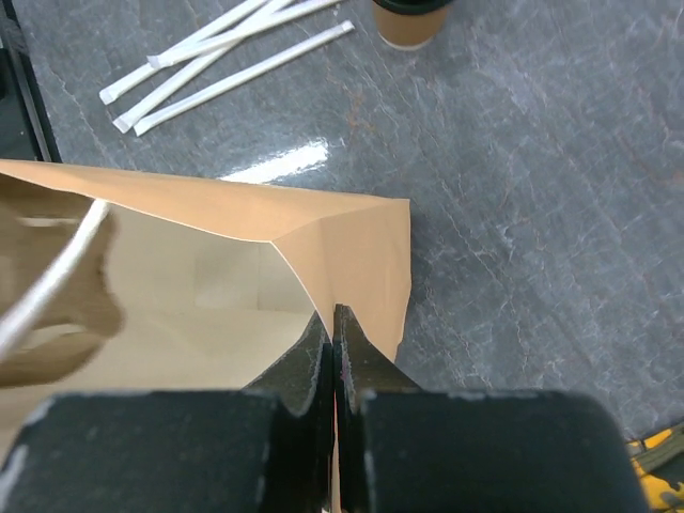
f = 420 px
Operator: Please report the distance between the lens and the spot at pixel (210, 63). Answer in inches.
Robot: 16.4 inches
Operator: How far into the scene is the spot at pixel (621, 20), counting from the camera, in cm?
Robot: 38.5 centimeters
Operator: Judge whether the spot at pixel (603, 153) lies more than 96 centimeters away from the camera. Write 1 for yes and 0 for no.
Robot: 0
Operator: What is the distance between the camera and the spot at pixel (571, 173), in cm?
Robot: 39.0 centimeters
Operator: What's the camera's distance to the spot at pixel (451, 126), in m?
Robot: 0.399 meters
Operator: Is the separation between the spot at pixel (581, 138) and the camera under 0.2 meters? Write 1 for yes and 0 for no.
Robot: 0
